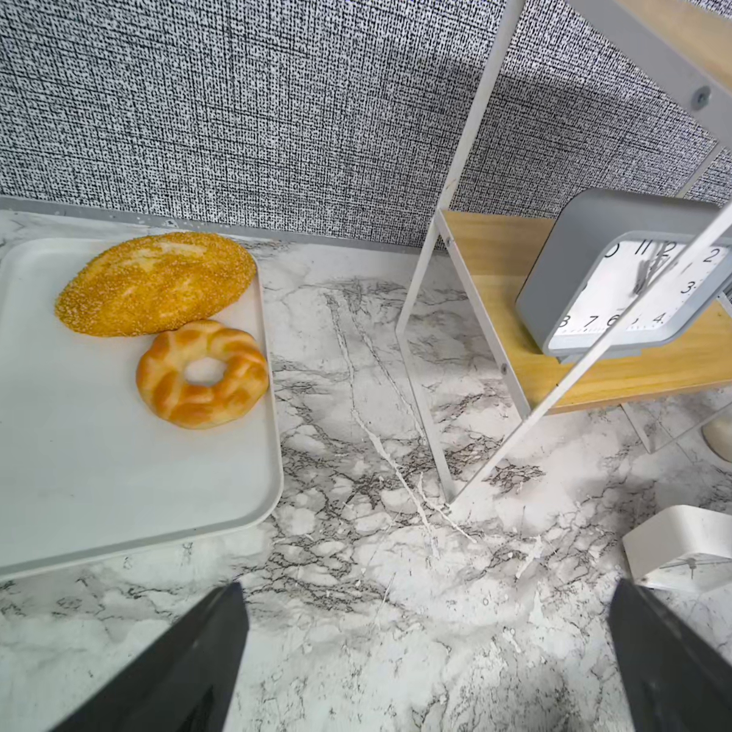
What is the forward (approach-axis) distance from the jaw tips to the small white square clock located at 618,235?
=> Roughly 17.6 centimetres ahead of the tips.
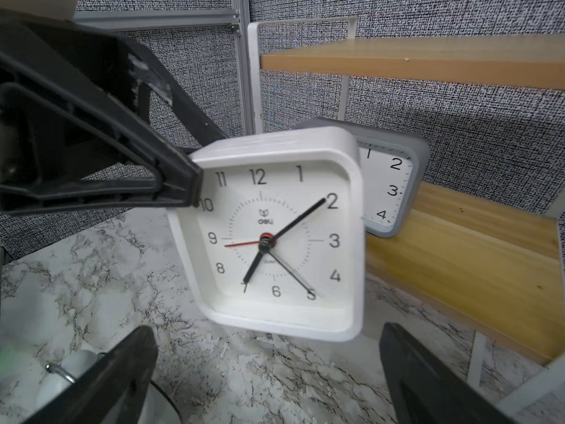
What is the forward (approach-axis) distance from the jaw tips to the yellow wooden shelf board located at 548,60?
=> Roughly 6.9 centimetres ahead of the tips.
